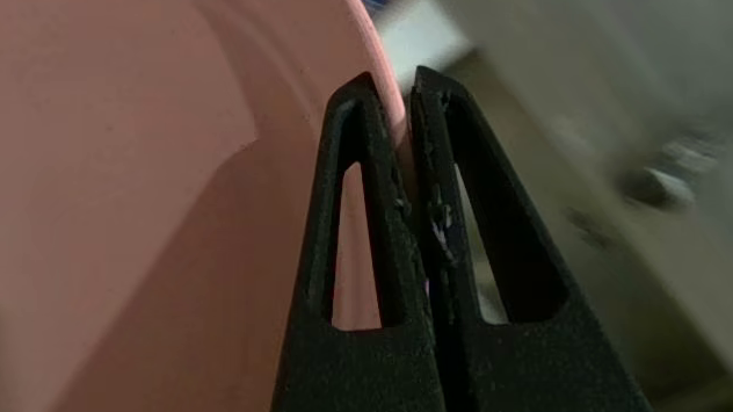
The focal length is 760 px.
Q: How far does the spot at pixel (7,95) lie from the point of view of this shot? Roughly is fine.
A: 18 centimeters
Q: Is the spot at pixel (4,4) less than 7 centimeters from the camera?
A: Nope
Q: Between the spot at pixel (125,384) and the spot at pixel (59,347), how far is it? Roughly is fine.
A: 2 centimeters
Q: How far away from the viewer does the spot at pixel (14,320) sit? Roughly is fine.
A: 18 centimeters
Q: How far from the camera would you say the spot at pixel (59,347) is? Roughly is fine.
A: 17 centimeters
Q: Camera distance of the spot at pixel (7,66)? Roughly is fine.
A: 18 centimeters
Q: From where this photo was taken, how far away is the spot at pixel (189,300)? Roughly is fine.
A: 16 centimeters
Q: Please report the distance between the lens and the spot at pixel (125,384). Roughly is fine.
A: 16 centimeters
